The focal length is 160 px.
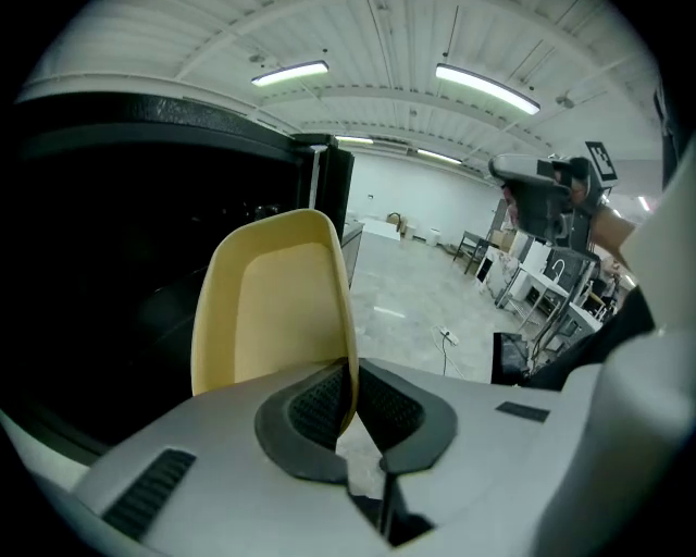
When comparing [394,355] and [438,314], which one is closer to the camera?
[394,355]

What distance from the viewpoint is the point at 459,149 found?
9.906ft

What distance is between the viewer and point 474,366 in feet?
3.840

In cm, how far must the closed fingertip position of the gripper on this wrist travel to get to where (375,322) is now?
145.6

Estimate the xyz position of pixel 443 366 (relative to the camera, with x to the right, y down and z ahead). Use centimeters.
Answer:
(76.7, 72.7, 115.1)

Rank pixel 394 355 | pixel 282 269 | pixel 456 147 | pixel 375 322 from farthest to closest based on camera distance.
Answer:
pixel 456 147, pixel 375 322, pixel 394 355, pixel 282 269

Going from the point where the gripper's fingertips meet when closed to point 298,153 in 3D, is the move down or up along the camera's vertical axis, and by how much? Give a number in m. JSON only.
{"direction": "up", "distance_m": 0.231}

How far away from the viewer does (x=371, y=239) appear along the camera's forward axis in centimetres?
225.6

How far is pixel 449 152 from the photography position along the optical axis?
332.7 centimetres

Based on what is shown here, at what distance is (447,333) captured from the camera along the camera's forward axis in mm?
1486

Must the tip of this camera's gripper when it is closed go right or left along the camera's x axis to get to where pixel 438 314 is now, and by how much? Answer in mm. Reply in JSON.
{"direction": "right", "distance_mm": 1032}

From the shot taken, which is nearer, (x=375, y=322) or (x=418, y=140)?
(x=375, y=322)

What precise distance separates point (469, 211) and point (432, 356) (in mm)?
5036

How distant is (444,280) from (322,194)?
9.669 ft

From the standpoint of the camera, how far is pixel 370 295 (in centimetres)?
187.6

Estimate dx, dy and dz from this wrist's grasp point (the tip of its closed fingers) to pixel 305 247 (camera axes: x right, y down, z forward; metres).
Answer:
(-0.053, -0.084, 0.050)

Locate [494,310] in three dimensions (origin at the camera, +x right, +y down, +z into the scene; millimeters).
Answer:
(2246, 509, 2047)

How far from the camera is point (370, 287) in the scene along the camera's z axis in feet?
6.626

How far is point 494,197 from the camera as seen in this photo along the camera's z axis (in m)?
3.841

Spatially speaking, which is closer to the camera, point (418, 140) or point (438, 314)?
point (438, 314)

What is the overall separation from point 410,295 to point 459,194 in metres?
4.347

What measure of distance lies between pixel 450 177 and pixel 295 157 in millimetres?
5760

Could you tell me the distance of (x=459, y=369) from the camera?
1.133 metres

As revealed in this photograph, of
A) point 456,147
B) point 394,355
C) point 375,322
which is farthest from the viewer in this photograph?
point 456,147

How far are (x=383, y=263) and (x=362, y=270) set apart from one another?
1.054 ft

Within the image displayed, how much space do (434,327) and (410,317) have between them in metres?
0.276

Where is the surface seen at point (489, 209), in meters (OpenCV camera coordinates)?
(4.383, -2.156, 4.000)
